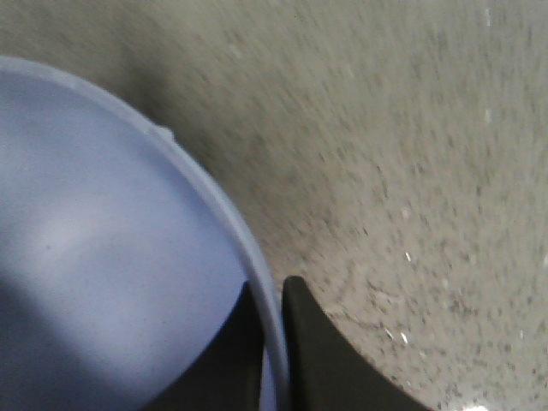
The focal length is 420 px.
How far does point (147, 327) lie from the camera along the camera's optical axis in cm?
15.9

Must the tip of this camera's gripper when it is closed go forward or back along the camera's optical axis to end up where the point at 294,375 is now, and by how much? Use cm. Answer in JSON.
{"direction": "back", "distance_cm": 3.5}

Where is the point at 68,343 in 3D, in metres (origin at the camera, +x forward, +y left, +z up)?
(0.166, 0.082, -0.058)

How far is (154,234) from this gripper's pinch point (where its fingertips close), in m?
0.070

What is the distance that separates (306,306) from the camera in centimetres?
9.6

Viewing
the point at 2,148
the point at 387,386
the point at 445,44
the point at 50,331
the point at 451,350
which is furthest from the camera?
the point at 445,44

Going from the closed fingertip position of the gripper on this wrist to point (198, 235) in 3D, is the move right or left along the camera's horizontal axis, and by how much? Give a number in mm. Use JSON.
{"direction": "left", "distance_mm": 30}

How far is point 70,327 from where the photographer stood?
0.167 metres

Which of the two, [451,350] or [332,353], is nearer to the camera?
[332,353]

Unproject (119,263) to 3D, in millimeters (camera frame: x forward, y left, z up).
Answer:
(168, 63, -27)

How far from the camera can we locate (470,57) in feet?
0.746

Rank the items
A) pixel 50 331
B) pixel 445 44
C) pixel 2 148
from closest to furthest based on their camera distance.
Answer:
1. pixel 2 148
2. pixel 50 331
3. pixel 445 44

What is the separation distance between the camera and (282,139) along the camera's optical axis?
221 mm

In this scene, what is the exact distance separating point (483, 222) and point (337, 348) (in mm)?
162

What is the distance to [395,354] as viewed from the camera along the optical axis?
203 mm

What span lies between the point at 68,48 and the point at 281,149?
136mm

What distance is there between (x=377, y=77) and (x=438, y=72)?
0.033 m

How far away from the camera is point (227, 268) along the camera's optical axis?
0.497ft

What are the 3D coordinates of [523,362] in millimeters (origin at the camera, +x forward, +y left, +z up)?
(200, -117, -79)

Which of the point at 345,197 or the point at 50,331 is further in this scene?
the point at 345,197

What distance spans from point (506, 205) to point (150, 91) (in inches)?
7.74

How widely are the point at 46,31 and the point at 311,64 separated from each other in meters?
0.154

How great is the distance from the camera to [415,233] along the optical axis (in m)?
0.212

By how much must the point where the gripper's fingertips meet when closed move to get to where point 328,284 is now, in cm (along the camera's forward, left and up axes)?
(9.2, -2.5, -1.2)

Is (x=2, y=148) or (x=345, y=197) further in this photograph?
(x=345, y=197)

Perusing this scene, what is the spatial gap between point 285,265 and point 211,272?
0.063 m

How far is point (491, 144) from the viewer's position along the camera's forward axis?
21.7 centimetres
